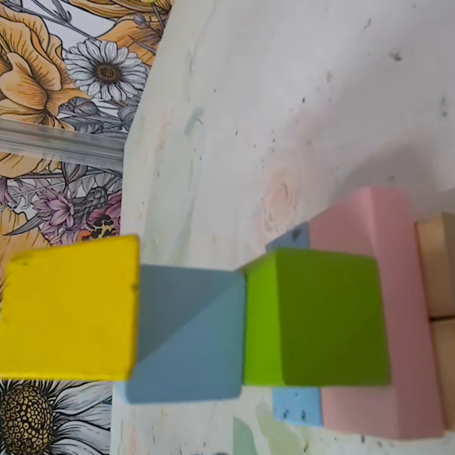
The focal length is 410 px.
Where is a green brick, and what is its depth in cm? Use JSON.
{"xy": [315, 333], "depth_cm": 9.2}
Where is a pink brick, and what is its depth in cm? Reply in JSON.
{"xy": [368, 226], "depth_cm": 10.8}
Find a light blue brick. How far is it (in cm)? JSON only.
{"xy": [188, 366], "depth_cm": 9.6}
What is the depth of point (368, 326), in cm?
9.8
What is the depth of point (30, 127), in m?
0.74
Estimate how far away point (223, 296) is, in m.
0.10
